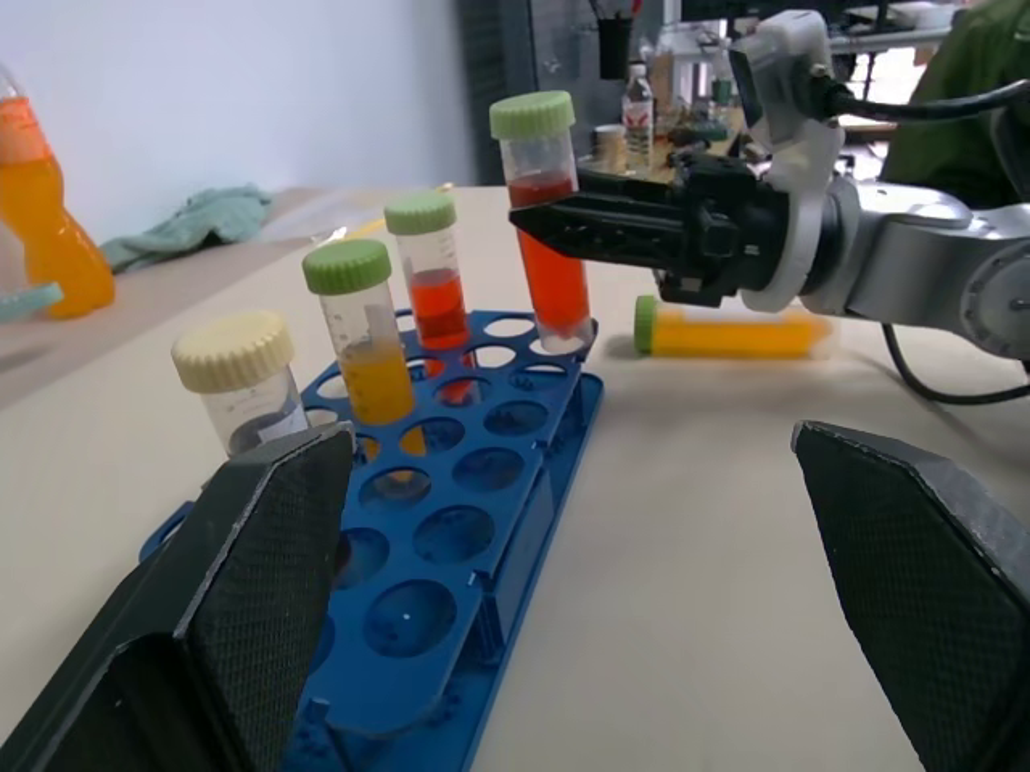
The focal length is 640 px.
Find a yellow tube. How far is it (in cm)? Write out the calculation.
Location: (725, 332)
Edge pixels: (634, 324), (820, 345)
Apparent size = √((820 − 634)² + (345 − 324)²) = 187 px
Physical size ≈ 10.9 cm
Depth = focal length × physical size ÷ apparent size = 640 × 10.9 ÷ 187 = 37.3 cm
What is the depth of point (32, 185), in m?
0.533
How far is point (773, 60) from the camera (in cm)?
23.5
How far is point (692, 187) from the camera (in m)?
0.266
